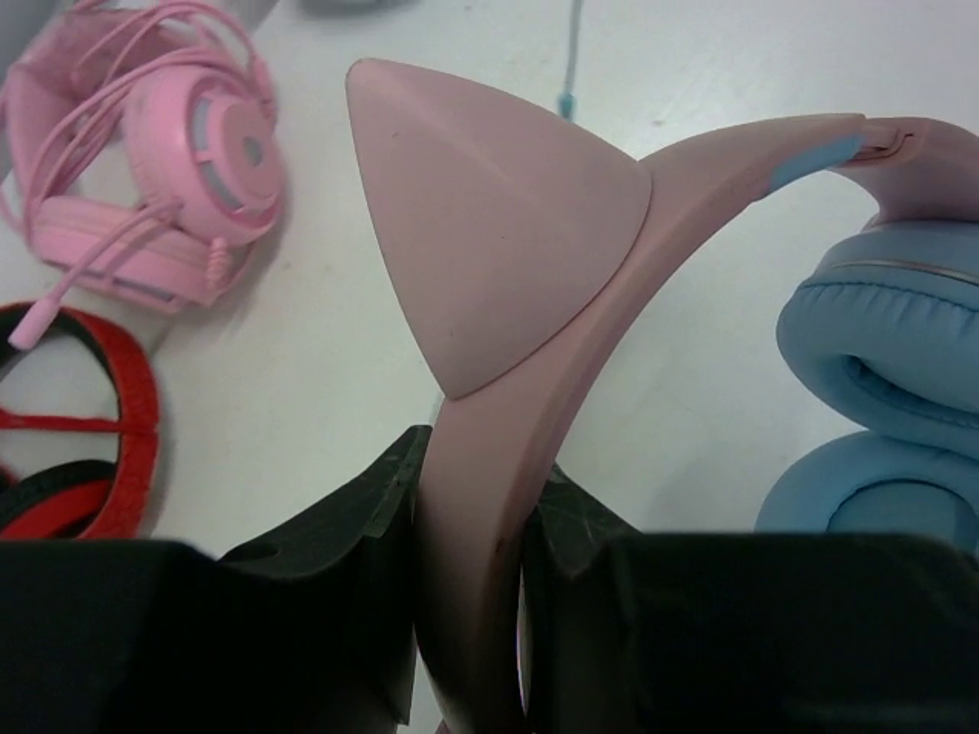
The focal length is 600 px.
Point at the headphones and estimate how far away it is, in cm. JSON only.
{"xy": [191, 110], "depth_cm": 31.5}
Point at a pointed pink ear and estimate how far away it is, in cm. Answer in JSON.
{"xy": [508, 213], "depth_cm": 8.2}
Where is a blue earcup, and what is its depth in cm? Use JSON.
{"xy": [878, 332], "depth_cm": 13.7}
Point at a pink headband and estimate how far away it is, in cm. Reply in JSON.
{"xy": [528, 237], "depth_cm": 8.2}
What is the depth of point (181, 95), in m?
0.310
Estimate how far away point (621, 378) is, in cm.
38.2
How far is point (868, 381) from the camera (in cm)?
15.9
